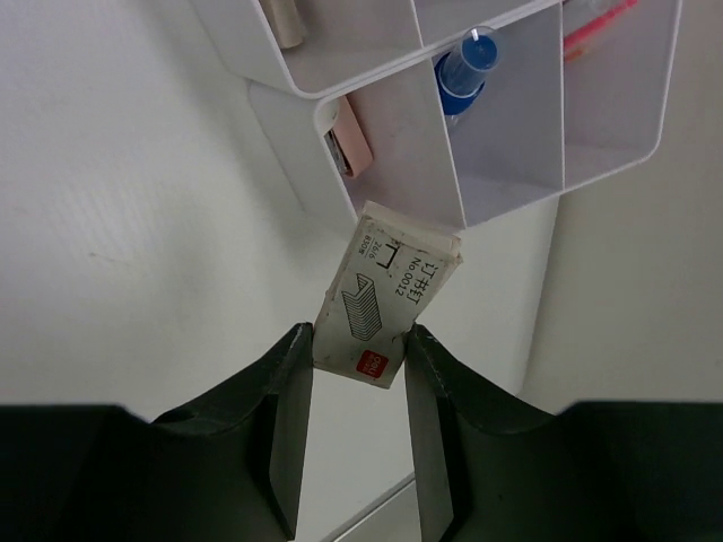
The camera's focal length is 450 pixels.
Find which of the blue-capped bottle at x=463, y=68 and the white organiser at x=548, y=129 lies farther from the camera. The white organiser is the more distant one.
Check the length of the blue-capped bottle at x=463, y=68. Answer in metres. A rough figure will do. It measures roughly 0.03 m.
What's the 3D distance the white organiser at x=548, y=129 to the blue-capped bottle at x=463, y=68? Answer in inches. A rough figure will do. They're about 3 in apart.
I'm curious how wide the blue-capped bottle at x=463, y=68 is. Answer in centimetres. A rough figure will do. Somewhere near 2 cm.
